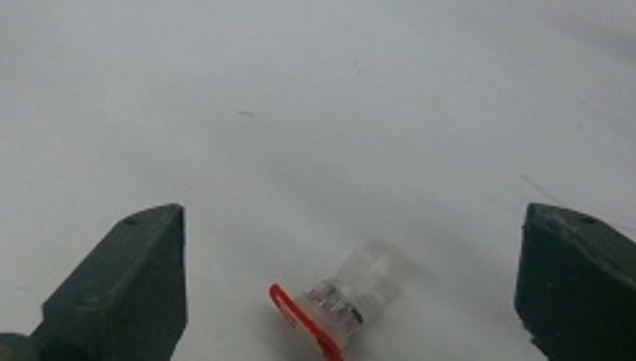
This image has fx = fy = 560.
> Now find how far the red cap at (309, 329) is from the surface at (189, 242).
47 mm
> Now find how far the surface at (125, 82) is from the surface at (583, 227).
153 mm
> Now find how far the surface at (278, 41) is from the surface at (464, 222).
91 mm
> Now find how far the surface at (120, 232) is from the surface at (306, 143).
93 mm
> How far from the camera would you say the surface at (189, 242) is?
156 mm
> Which is nearest the camera out of the red cap at (309, 329) and the surface at (306, 143)?
The red cap at (309, 329)
> If I'm looking through this camera, how far away is the surface at (120, 232)?
85 mm
> Is the surface at (125, 82) nearer to the camera than the surface at (583, 227), or the other way round?
The surface at (583, 227)
